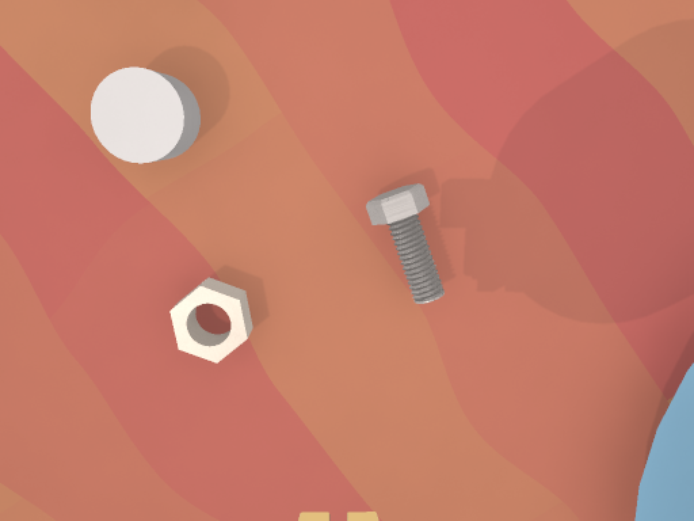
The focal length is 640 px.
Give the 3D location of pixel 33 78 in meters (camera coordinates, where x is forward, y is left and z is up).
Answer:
(0.226, 0.112, 0.065)

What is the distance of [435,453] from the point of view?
0.255 metres

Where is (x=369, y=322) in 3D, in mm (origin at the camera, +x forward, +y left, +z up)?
(244, -9, -24)

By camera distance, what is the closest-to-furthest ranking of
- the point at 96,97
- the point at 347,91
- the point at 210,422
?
1. the point at 96,97
2. the point at 347,91
3. the point at 210,422

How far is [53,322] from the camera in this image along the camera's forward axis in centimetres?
24.5

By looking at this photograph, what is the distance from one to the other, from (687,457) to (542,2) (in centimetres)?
17.4

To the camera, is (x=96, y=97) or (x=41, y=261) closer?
(x=96, y=97)

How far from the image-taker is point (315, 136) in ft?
0.752

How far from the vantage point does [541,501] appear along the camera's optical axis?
0.849ft

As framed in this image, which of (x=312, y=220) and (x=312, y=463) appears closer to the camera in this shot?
(x=312, y=220)

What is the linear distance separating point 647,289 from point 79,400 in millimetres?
224

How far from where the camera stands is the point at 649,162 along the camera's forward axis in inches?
9.07

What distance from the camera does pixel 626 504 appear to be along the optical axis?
0.259 meters

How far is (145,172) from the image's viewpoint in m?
0.233

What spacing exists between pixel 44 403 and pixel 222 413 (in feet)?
0.232

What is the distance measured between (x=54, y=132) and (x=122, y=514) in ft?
0.508

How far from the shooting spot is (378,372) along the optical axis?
24.8 centimetres
